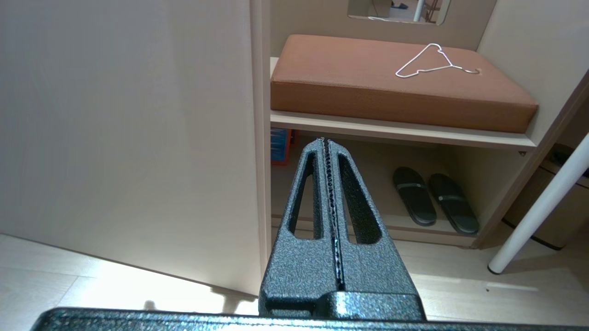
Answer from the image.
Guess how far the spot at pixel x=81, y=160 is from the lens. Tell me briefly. I'd estimate 0.652 m.
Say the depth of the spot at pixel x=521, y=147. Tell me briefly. Depth: 0.744 m.
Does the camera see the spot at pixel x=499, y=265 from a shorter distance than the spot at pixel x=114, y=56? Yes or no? no
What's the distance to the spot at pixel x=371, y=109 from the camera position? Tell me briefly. 0.788 m.
